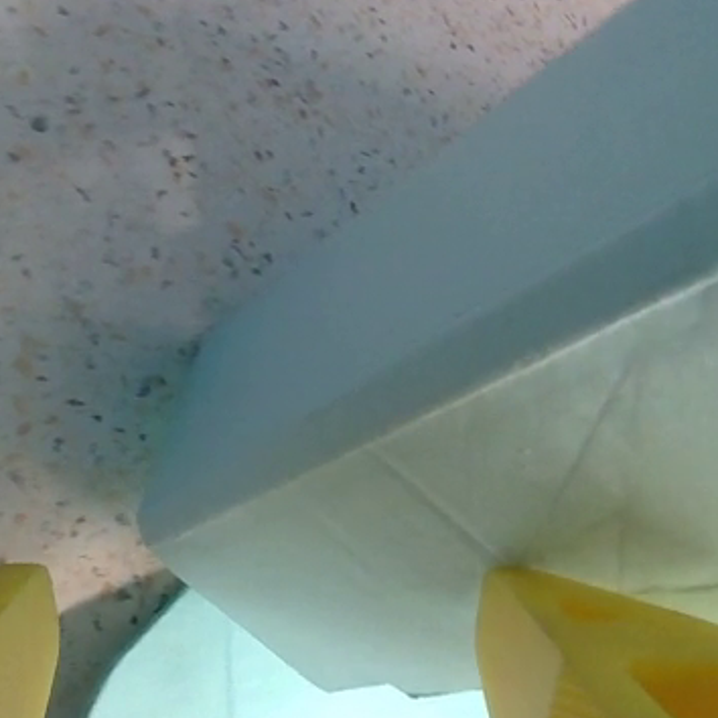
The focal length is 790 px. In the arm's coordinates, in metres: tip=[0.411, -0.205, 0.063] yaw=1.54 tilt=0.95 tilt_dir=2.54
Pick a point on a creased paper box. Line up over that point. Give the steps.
Creased paper box: pixel (591, 357)
Where the gripper would land: (85, 587)
Offset right in the picture ≈ 0.003 m
Offset up in the picture ≈ 0.023 m
Picture right, in the arm's axes = (cos(yaw), sin(yaw)) = (cos(1.54), sin(1.54)) = (0.031, 1.000)
Picture up, in the arm's axes = (-sin(yaw), cos(yaw)) = (-1.000, 0.031)
Move = offset right × picture right + offset up × picture up = 0.003 × (0.031, 1.000) + 0.023 × (-1.000, 0.031) = (-0.023, 0.004) m
Goal = tip + move = (0.411, -0.205) + (-0.023, 0.004) = (0.388, -0.201) m
Distance to move = √((-0.023)² + 0.004²) = 0.023 m
Lined up before moving (within 0.02 m)? 0.023 ≥ 0.02, so no
